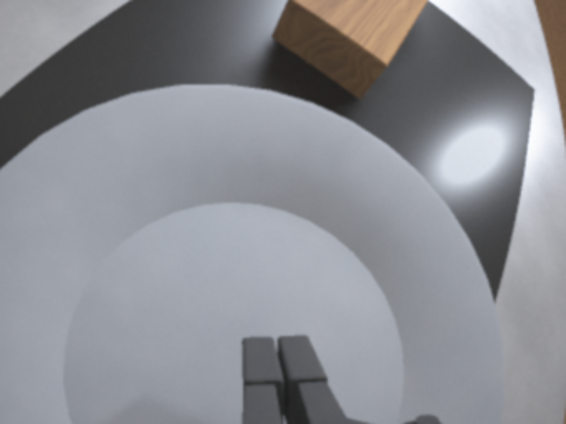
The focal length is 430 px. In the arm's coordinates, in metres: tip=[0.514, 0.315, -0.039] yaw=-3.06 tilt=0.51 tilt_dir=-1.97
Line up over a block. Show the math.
Block: at (355, 14)
Spot straight below the gripper: (259, 362)
Error right in the image: about 0.049 m
Error up in the image: about 0.154 m
Image right, in the arm's axes = (cos(yaw), sin(yaw)) = (cos(-3.06), sin(-3.06)) = (-0.997, -0.082)
Image up, in the arm's axes = (-sin(yaw), cos(yaw)) = (0.082, -0.997)
Move = error right * image right + error up * image up = 0.049 * (-0.997, -0.082) + 0.154 * (0.082, -0.997) = (-0.036, -0.158) m
Target = tip + move = (0.514, 0.315) + (-0.036, -0.158) = (0.478, 0.157) m
Length of the move = sqrt((-0.036)^2 + (-0.158)^2) = 0.162 m
Lined up before the move (within 0.02 m)? 0.162 >= 0.02, so no
